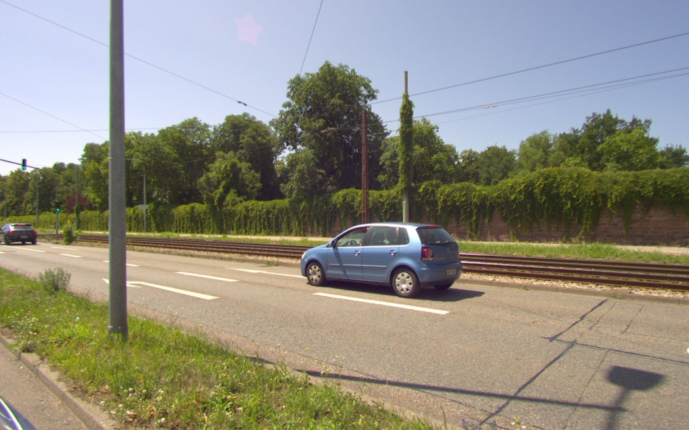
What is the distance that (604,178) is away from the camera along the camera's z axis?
19.4m

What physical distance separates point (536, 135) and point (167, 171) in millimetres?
56039

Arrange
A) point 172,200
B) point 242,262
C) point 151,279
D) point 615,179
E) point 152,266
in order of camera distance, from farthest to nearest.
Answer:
point 172,200 → point 615,179 → point 242,262 → point 152,266 → point 151,279

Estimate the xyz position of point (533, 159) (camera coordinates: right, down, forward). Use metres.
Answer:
(28.89, -8.20, 63.76)

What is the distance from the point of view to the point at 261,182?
5093 cm

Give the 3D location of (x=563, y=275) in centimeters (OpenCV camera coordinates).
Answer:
(532, 142, 1011)

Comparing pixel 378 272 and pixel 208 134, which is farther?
pixel 208 134

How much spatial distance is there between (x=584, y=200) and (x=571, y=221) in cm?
117

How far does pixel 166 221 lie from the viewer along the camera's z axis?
46945 millimetres

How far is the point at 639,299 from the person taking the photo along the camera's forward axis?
24.8 feet

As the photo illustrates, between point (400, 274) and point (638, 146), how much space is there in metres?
21.6

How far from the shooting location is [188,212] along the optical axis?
43148 mm

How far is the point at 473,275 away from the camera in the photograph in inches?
279

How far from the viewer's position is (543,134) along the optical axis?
6696cm

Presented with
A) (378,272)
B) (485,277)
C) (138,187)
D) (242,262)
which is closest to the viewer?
(485,277)

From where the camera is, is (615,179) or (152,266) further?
(615,179)

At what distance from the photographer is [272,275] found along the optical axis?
1149 cm

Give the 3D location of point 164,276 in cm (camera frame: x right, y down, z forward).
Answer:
(-495, 164, 1147)

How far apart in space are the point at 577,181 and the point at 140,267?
19.3m

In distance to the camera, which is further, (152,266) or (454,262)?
(152,266)

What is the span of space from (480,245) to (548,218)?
15.9 metres

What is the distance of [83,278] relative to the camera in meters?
10.9

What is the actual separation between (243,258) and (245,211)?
20.4 m
